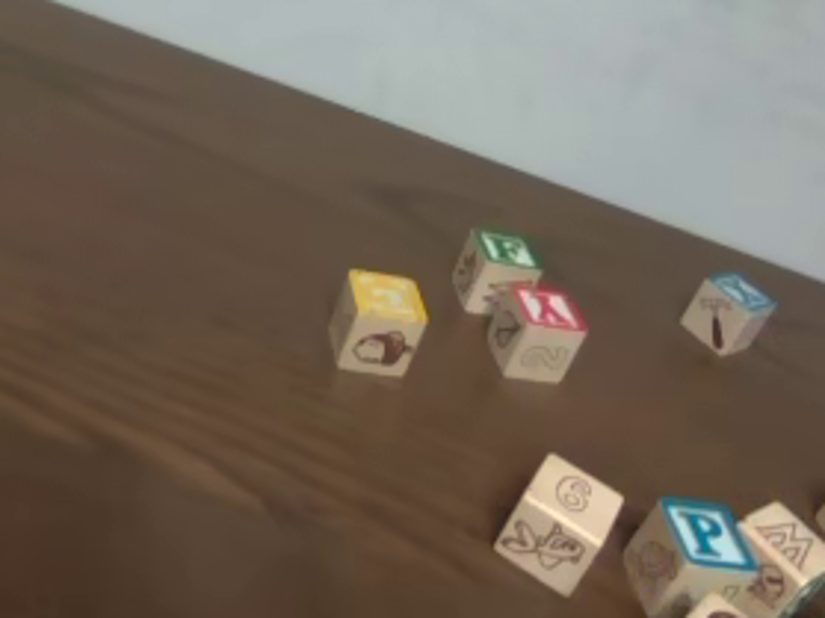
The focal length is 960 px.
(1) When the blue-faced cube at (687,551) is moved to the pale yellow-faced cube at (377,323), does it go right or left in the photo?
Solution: left
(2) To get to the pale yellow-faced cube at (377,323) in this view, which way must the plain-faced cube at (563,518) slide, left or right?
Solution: left
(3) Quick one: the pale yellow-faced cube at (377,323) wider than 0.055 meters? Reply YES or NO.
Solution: NO
